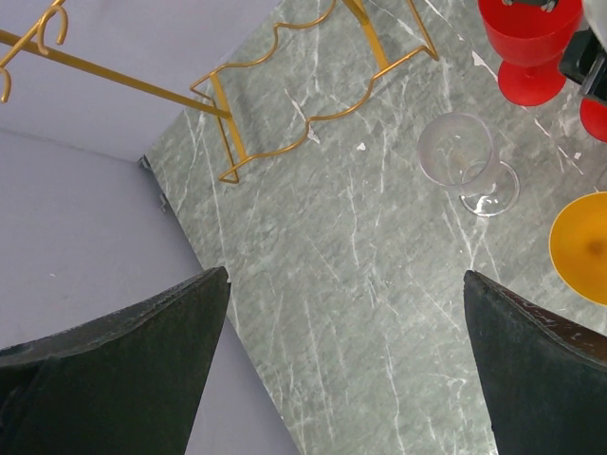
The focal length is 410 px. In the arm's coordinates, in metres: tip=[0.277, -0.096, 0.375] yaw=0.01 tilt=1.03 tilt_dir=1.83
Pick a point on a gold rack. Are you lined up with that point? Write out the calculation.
Gold rack: at (22, 45)
Where the gripper would land if lowered straight down: (477, 272)
Offset right in the image: about -0.284 m
Offset up in the image: about 0.170 m
Image right, in the arm's axes = (cos(yaw), sin(yaw)) = (cos(0.01), sin(0.01)) = (1.000, 0.010)
Image up, in the arm's axes = (-sin(yaw), cos(yaw)) = (-0.010, 1.000)
Move = offset right * image right + offset up * image up = -0.284 * (1.000, 0.010) + 0.170 * (-0.010, 1.000) = (-0.286, 0.167) m
New position = tip + move = (0.277, -0.096) + (-0.286, 0.167) = (-0.009, 0.071) m
Length of the move = sqrt((-0.286)^2 + 0.167^2) = 0.331 m
Lined up (within 0.02 m)? 0.331 >= 0.02, so no
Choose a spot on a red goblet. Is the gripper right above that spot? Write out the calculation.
Red goblet: at (527, 80)
Where the gripper would land if lowered straight down: (477, 272)
Offset right in the image: about 0.063 m
Offset up in the image: about 0.219 m
Image right, in the arm's axes = (cos(yaw), sin(yaw)) = (cos(0.01), sin(0.01)) = (1.000, 0.010)
Image up, in the arm's axes = (-sin(yaw), cos(yaw)) = (-0.010, 1.000)
Move = offset right * image right + offset up * image up = 0.063 * (1.000, 0.010) + 0.219 * (-0.010, 1.000) = (0.061, 0.220) m
New position = tip + move = (0.277, -0.096) + (0.061, 0.220) = (0.338, 0.124) m
Length of the move = sqrt(0.061^2 + 0.220^2) = 0.228 m
Lined up (within 0.02 m)? 0.228 >= 0.02, so no
